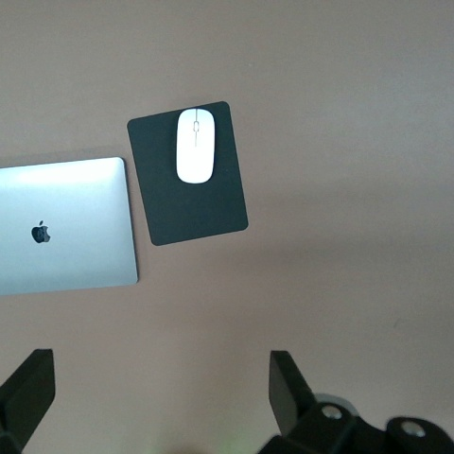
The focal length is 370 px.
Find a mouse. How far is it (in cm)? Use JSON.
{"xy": [195, 151], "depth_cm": 56.5}
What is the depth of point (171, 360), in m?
0.66
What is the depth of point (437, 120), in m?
0.58
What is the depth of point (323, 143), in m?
0.59
